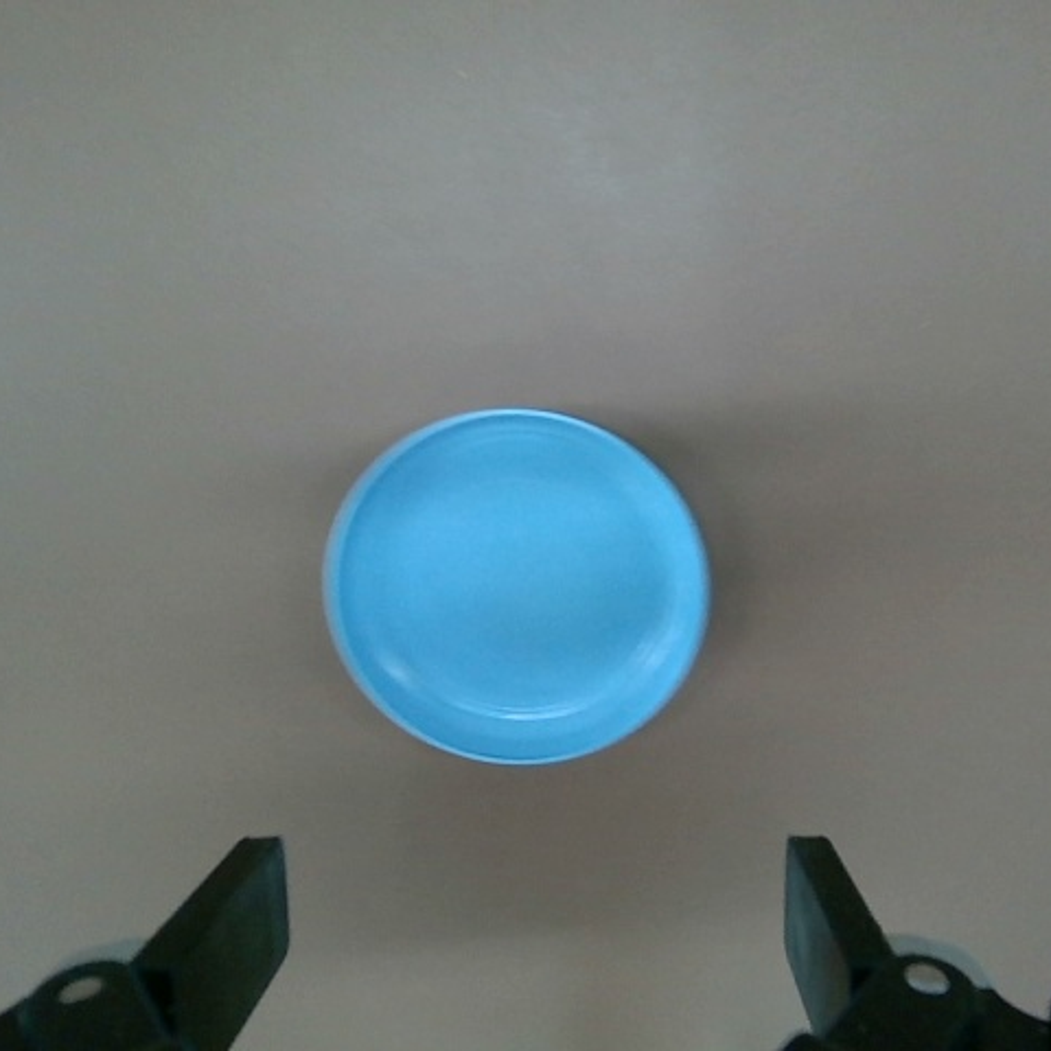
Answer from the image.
Input: width of the blue plate near (513, 574)? Tell me briefly.
Output: The blue plate near (513, 574): about 19.9 cm.
Input: Depth reading at the blue plate near (513, 574)? Tell me briefly.
Output: 46.0 cm, roughly.
